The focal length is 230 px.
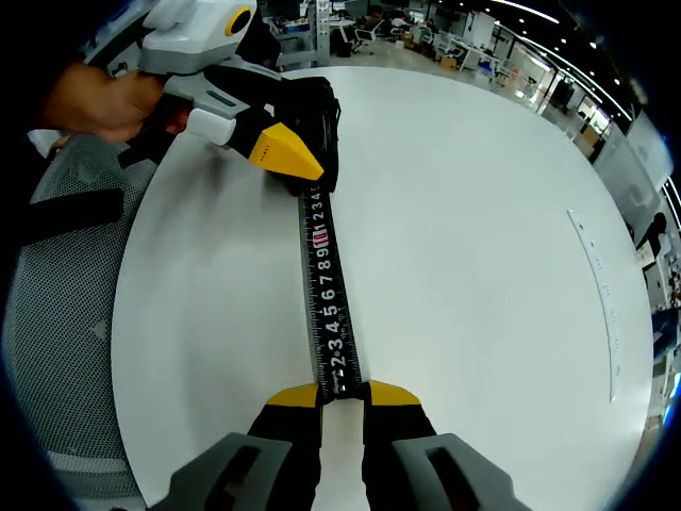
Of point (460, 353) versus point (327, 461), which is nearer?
point (327, 461)

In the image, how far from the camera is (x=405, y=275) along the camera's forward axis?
15.0cm

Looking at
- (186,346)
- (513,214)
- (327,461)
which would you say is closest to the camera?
(327,461)

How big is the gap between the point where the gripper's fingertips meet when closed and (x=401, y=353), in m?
0.03

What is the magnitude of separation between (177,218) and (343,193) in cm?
16.2

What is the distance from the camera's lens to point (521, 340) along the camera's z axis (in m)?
0.13

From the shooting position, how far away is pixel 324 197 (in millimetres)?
157

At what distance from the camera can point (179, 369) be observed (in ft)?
0.40

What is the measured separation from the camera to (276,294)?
0.476 ft

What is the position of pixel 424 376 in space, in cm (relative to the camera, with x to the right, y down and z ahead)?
(5.1, 6.6, 12.5)

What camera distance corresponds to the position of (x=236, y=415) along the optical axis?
0.371 feet

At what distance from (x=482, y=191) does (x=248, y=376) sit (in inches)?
10.04

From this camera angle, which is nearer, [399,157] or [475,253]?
[475,253]

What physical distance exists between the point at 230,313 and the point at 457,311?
0.513 feet

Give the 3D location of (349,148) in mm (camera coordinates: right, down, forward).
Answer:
(6, -122, 199)

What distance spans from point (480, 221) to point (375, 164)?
4.29 inches

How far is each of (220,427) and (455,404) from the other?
158 millimetres

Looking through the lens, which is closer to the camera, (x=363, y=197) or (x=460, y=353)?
(x=460, y=353)

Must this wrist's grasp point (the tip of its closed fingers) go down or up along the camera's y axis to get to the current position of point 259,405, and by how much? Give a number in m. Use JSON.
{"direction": "down", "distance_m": 0.022}

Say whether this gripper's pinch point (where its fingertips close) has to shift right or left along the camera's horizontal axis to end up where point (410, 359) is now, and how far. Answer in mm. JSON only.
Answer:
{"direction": "right", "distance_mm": 38}

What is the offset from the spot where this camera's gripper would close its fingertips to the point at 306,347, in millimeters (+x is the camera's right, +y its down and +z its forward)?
(-27, -15, 7)

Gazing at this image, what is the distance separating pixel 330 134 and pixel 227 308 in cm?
14.5

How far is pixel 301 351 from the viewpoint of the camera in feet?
0.43

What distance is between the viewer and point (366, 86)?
0.26 meters

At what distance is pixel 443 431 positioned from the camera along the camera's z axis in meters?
0.11

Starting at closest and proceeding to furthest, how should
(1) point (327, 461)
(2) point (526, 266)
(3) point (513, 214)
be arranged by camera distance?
1. (1) point (327, 461)
2. (2) point (526, 266)
3. (3) point (513, 214)

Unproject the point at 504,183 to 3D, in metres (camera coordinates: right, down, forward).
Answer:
(0.181, -0.099, 0.192)
